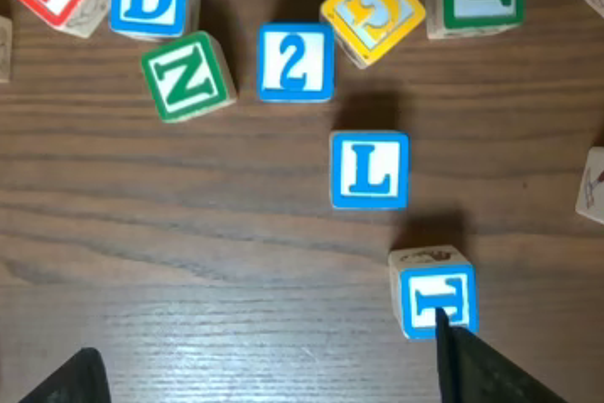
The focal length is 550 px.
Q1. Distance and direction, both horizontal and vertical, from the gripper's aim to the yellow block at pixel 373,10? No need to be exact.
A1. Right 2 in, up 2 in

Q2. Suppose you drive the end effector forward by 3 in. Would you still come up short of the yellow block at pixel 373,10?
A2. Yep

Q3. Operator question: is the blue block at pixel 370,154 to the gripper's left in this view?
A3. Nope

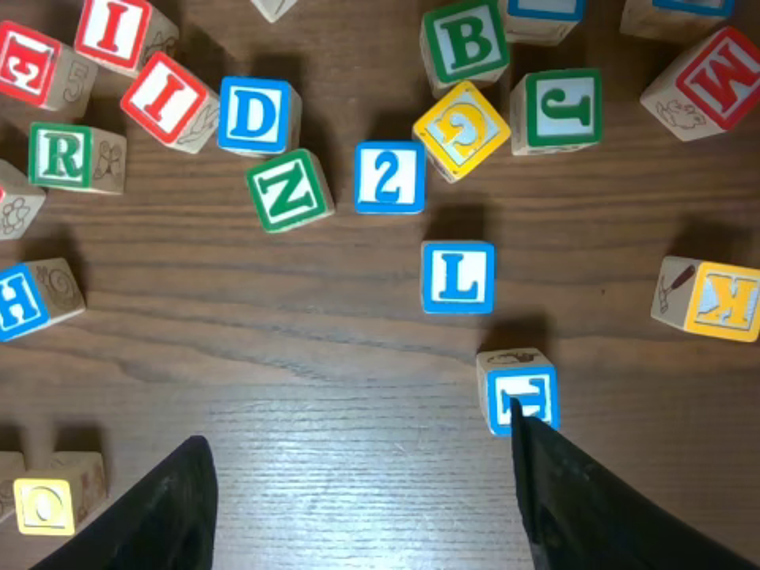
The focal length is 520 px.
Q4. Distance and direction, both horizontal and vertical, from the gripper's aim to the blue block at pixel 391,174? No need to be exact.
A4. Right 1 in, up 1 in

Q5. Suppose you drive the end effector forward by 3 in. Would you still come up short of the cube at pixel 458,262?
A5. Yep

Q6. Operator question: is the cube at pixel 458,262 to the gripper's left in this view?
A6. Nope

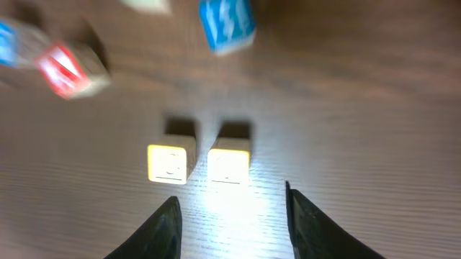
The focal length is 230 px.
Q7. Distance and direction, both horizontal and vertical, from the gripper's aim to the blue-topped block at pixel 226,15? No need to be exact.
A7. Left 0 in, up 3 in

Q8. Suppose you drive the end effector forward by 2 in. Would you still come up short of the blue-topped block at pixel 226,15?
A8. Yep

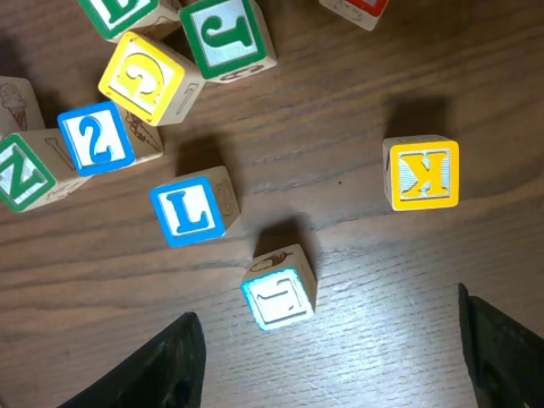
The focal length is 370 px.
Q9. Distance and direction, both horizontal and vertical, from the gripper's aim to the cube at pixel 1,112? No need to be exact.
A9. Left 6 in, up 2 in

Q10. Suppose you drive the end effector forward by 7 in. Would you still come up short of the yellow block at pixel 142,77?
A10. Nope

